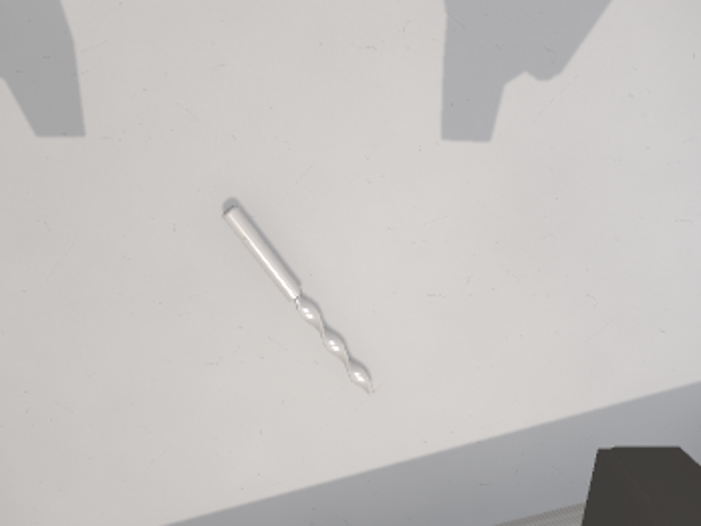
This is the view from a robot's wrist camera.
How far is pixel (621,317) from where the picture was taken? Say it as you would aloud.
eighteen centimetres
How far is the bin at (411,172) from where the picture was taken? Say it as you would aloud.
sixteen centimetres
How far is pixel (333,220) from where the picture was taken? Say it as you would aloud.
seventeen centimetres
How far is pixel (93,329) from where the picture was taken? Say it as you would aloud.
seventeen centimetres
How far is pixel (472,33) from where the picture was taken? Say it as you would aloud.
fifteen centimetres
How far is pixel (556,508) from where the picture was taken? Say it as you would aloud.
twenty centimetres
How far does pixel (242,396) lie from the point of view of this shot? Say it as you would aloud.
eighteen centimetres
